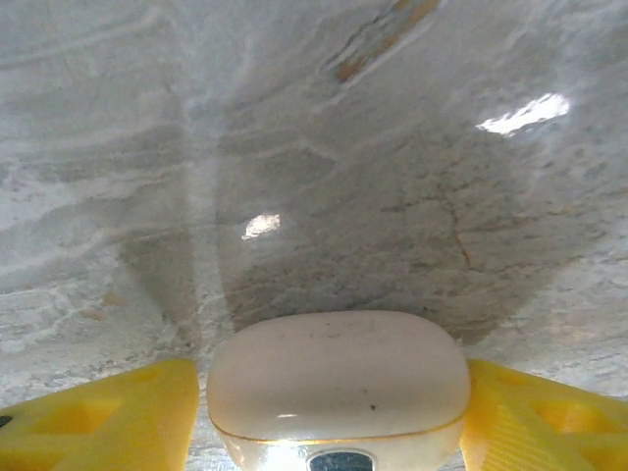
Answer this for the image: the point at (x=604, y=345) closer to the camera than the point at (x=110, y=183)?
1: Yes
2: No
2
quick q: the point at (x=251, y=406) under 14 centimeters from the cam?
1: Yes
2: No
1
Camera distance of the point at (x=124, y=283)?
1: 8.0 centimeters
2: 17.2 centimeters
1
Estimate how far from the lens the point at (x=142, y=381) is.
1: 15.8 centimeters
2: 7.5 centimeters
2
Can you estimate how far the point at (x=392, y=117) is from the point at (x=142, y=381)?
1: 6.7 centimeters
2: 24.2 centimeters
3: 15.8 centimeters
4: 10.3 centimeters
1
Depth reading at the point at (x=109, y=408)?
1: 14.4 centimeters
2: 6.8 centimeters
2
What's the camera depth reading for the point at (x=392, y=117)?
1: 6.1 centimeters
2: 13.4 centimeters
3: 9.0 centimeters
4: 4.1 centimeters
1
Can you measure the point at (x=124, y=283) to the point at (x=251, y=406)?
1: 1.3 centimeters
2: 2.2 centimeters
3: 3.8 centimeters
4: 6.6 centimeters
3
